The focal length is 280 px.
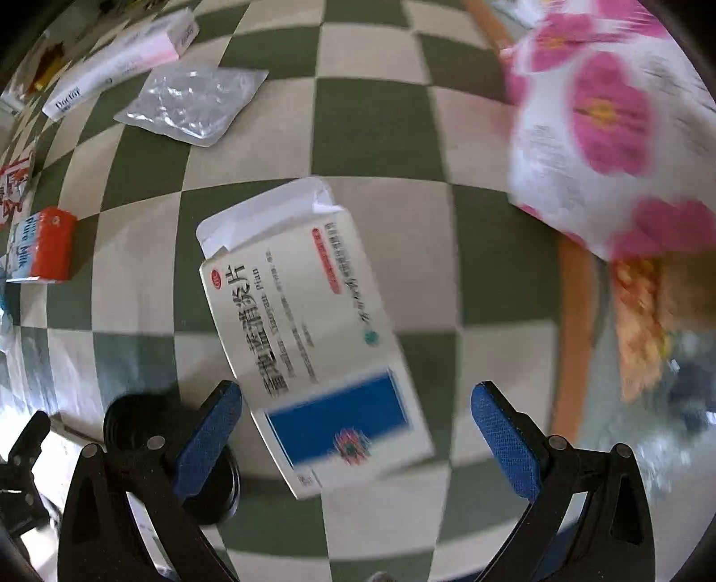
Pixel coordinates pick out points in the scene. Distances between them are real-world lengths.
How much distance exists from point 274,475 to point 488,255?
0.595ft

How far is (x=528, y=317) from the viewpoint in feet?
0.490

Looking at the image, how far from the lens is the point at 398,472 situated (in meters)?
0.142

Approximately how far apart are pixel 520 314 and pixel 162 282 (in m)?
0.215

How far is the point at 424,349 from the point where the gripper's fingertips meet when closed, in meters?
0.040

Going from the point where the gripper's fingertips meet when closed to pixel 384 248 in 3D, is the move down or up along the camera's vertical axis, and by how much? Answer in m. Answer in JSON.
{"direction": "up", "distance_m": 0.066}

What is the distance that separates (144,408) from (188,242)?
106mm

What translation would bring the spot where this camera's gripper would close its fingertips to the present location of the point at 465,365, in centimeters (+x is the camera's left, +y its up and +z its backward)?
(-6.1, 0.2, -1.6)

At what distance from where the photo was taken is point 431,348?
0.471ft

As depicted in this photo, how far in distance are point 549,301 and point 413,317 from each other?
100 millimetres

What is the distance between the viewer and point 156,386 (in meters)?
0.130

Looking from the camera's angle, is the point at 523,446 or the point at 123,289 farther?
the point at 123,289

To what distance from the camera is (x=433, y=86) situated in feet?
0.478

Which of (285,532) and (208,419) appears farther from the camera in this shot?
(285,532)

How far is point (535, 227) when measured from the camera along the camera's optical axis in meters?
0.150

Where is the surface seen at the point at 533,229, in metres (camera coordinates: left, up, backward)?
(-0.117, 0.050, -0.150)

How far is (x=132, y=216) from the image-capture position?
0.129 meters

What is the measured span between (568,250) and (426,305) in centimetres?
12.3

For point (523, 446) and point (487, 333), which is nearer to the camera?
point (523, 446)

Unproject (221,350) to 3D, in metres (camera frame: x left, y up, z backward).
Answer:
(0.072, -0.024, -0.134)

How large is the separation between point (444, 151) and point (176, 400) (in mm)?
222

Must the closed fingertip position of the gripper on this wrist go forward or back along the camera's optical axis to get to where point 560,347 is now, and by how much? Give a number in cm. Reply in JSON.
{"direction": "forward", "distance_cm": 2.2}

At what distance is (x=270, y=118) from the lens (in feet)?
0.448

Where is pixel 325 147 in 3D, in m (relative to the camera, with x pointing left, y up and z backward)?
(0.017, 0.090, -0.139)

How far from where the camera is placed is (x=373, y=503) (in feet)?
0.460
